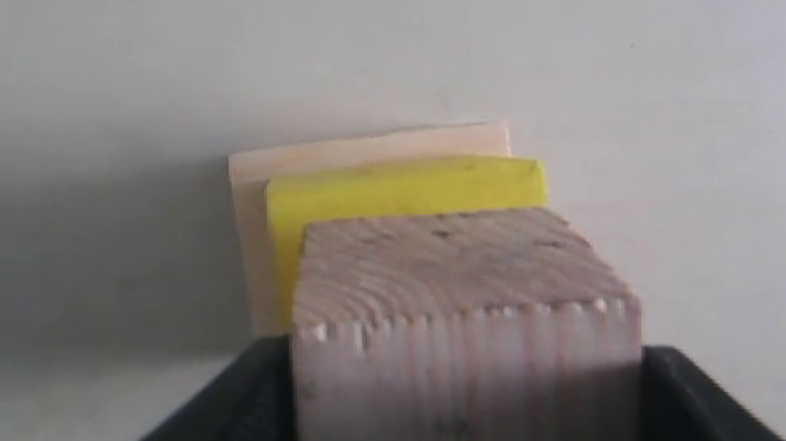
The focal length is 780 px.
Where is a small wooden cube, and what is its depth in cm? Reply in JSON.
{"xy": [467, 341], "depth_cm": 10.2}
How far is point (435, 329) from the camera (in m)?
0.100
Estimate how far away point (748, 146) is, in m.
0.341
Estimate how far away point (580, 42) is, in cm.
31.9
